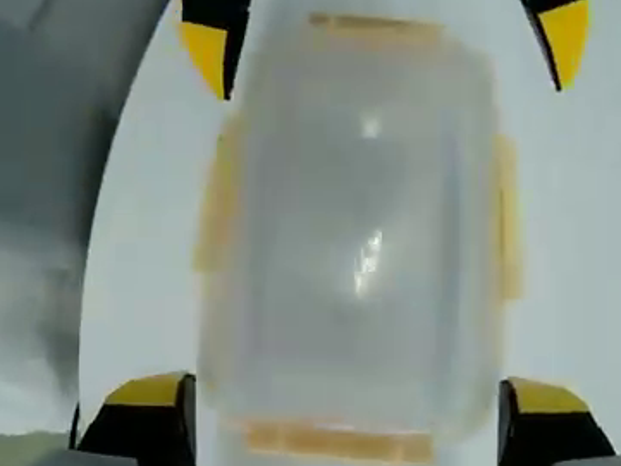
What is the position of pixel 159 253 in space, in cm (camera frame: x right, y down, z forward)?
(-9.2, 1.3, 20.8)

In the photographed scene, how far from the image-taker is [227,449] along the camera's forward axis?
0.585 ft

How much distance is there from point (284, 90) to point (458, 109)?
0.11m

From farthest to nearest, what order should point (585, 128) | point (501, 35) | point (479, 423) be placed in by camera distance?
point (501, 35), point (585, 128), point (479, 423)

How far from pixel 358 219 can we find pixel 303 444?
0.13 meters

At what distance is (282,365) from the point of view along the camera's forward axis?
187mm

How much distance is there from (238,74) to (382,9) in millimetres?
120

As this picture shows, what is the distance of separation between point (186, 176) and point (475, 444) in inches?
9.23

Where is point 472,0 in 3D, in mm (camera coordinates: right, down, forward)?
(129, -191, 233)

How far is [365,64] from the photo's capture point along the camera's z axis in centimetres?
22.4

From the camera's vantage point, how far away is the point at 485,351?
176 millimetres

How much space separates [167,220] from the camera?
212 millimetres

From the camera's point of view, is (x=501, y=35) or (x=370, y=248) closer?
(x=370, y=248)

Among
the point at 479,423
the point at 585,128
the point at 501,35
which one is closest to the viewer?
the point at 479,423

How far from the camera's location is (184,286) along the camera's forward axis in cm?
20.2

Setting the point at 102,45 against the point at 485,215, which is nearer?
the point at 485,215

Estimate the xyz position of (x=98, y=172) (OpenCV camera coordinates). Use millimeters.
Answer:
(-161, -44, 240)

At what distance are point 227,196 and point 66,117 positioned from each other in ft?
0.48

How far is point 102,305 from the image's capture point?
0.20 metres

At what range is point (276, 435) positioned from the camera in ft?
0.58

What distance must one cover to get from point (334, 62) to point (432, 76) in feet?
0.22

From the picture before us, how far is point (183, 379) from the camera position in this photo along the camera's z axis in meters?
0.11

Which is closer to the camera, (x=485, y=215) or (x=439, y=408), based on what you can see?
(x=439, y=408)
